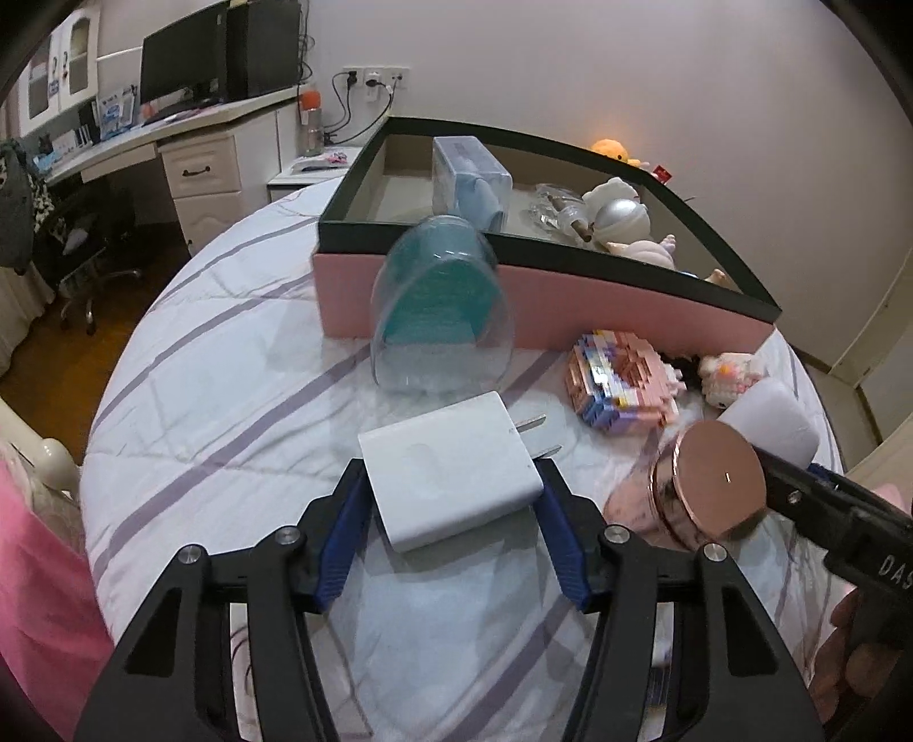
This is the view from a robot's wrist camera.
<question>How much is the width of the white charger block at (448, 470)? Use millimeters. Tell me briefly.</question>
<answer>The estimated width of the white charger block at (448, 470) is 48 mm.</answer>
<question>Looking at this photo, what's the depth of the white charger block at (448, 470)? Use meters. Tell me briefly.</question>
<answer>The white charger block at (448, 470) is at a depth of 0.102 m.</answer>
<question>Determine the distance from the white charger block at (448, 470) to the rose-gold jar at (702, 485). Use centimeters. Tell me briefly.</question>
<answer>From the white charger block at (448, 470) to the rose-gold jar at (702, 485) it is 7.7 cm.</answer>
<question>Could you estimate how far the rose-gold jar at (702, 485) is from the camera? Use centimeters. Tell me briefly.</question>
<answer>Looking through the camera, the rose-gold jar at (702, 485) is about 7.9 cm away.</answer>
